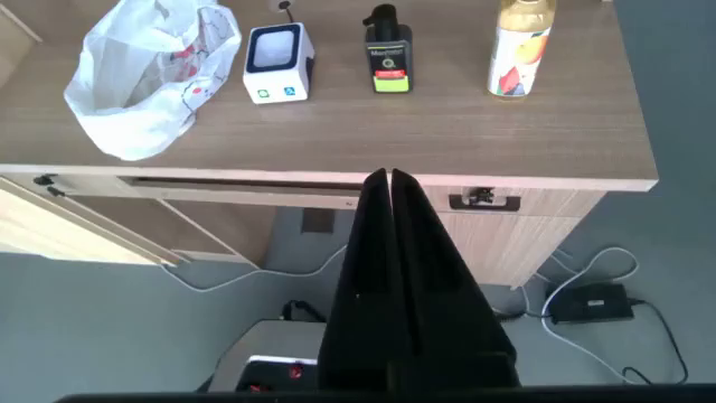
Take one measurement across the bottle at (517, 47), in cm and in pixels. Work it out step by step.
True size ≈ 6.0 cm
Opposite edges: (495, 43), (543, 52)
Size in the image = √((543 − 495)² + (52 − 43)²) = 49 px
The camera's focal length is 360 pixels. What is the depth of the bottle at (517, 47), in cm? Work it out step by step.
Depth = focal length × true size / size in the image = 360 × 6.0 / 49 = 44.1 cm
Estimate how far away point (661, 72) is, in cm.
141.0
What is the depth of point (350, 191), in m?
0.610
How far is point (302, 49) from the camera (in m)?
0.578
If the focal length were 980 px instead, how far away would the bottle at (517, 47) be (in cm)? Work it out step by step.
Depth = focal length × true size / size in the image = 980 × 6.0 / 49 = 120.0 cm
